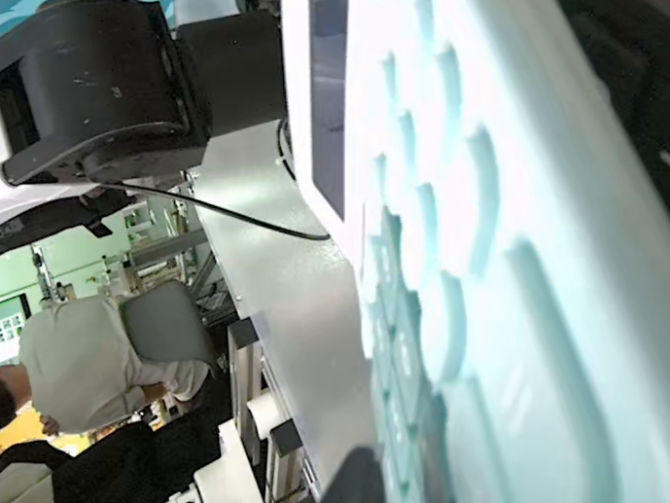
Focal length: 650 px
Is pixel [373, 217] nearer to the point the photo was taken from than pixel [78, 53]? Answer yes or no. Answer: Yes
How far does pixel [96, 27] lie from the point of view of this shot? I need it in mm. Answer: 330
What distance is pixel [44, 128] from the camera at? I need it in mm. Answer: 335
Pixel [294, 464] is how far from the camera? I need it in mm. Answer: 819
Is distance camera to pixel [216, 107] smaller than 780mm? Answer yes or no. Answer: Yes
